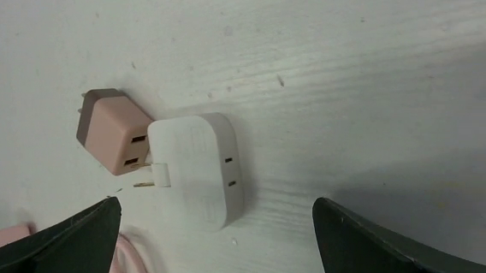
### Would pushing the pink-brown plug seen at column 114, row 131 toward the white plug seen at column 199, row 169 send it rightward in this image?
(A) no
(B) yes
B

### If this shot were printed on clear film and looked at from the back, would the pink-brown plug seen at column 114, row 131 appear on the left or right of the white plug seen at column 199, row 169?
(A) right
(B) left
A

